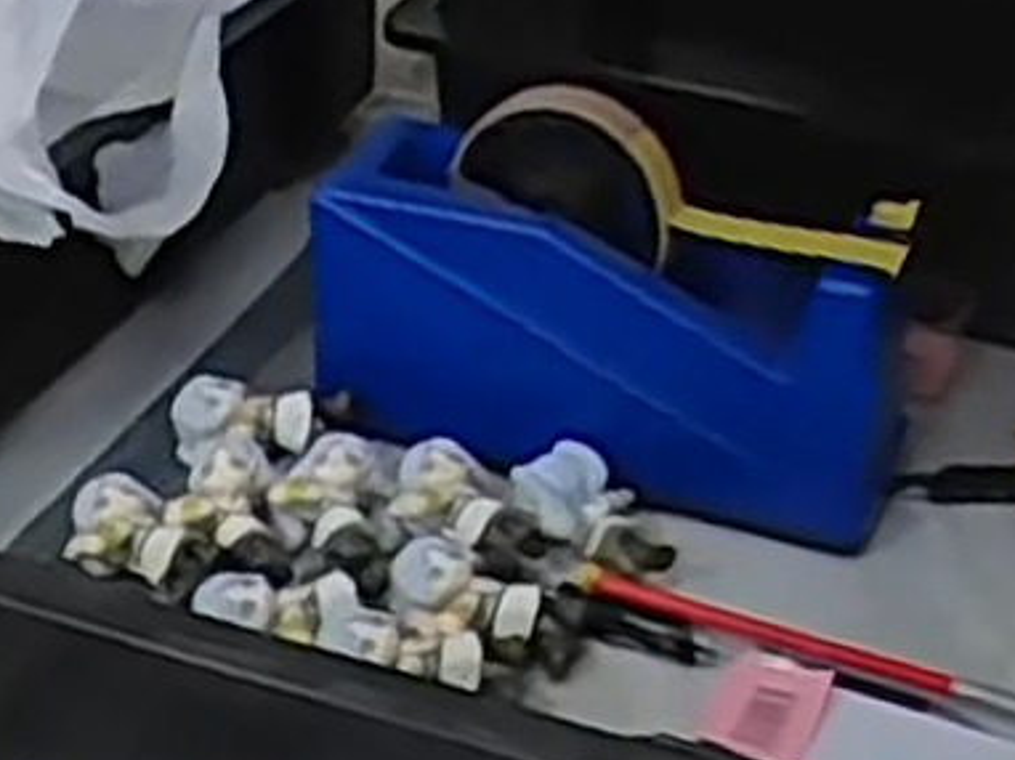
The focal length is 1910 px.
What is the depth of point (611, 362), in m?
0.604
